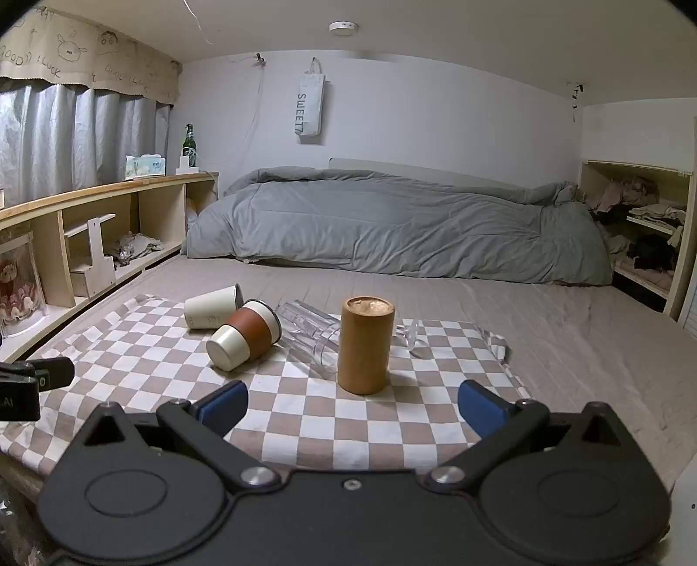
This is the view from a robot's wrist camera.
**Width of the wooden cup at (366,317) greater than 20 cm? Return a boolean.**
false

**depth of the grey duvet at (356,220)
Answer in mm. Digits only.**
1210

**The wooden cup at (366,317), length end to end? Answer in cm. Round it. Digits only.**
14

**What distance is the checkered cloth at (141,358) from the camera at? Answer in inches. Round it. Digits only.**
17

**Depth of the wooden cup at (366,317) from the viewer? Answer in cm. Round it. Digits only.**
40

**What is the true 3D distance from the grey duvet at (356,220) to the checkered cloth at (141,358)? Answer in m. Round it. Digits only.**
0.94

